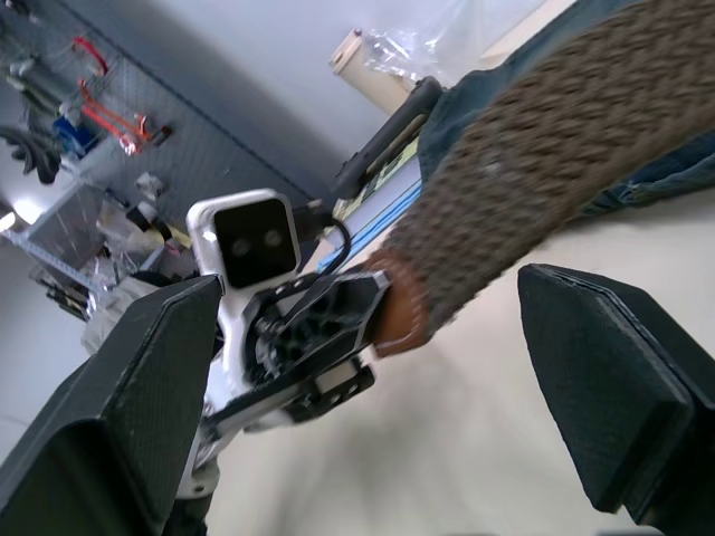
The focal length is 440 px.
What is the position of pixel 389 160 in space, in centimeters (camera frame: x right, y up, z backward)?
(6.5, 16.1, -64.9)

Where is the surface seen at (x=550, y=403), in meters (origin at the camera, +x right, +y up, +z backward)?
(0.043, -0.029, -0.088)

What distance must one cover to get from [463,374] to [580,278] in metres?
0.197

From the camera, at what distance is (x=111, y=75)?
3.378 ft

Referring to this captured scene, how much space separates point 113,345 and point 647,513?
8.6 centimetres

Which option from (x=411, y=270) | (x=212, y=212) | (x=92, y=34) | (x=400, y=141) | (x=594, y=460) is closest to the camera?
(x=594, y=460)

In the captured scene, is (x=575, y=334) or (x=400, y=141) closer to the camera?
(x=575, y=334)

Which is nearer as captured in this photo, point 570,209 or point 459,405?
point 570,209

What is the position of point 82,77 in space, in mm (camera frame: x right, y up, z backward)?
(-663, 476, -1067)

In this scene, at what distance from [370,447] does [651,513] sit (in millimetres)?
256

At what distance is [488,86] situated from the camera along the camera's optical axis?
529 millimetres

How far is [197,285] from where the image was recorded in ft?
0.292

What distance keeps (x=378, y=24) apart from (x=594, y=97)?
763 mm

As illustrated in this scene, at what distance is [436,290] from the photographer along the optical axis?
131 mm

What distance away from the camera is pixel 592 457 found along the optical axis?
0.236ft

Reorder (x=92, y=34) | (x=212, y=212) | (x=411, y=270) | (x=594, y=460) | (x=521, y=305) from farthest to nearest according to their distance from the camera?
1. (x=92, y=34)
2. (x=212, y=212)
3. (x=411, y=270)
4. (x=521, y=305)
5. (x=594, y=460)

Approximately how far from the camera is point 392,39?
753mm

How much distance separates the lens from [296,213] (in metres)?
0.239

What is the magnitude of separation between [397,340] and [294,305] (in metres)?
0.062

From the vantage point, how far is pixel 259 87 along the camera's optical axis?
1.005m

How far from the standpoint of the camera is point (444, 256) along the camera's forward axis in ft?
0.419

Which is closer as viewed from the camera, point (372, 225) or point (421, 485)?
point (421, 485)
